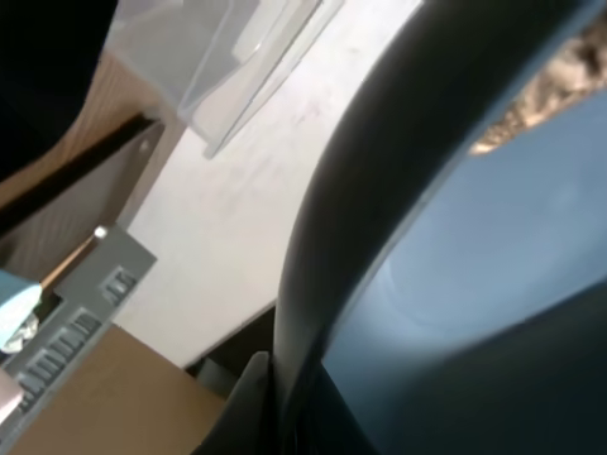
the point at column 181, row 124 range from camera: 24.9 inches
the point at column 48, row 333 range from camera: 22.5 inches
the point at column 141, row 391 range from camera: 47.7 inches
